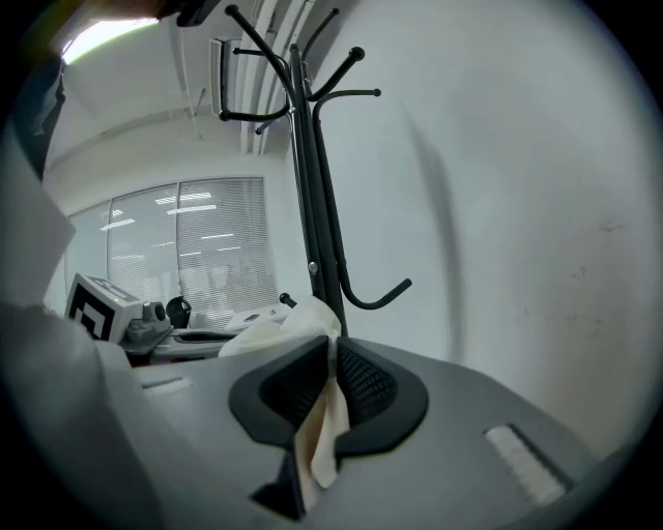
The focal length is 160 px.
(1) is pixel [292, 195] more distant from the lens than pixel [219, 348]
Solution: Yes
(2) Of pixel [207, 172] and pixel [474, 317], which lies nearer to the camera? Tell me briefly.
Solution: Pixel [474, 317], I think.
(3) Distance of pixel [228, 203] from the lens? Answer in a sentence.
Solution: That's 5.4 feet.
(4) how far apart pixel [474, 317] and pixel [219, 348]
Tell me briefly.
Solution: 1.8 feet or so.
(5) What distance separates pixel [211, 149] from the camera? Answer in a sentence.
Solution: It's roughly 5.1 feet from the lens.
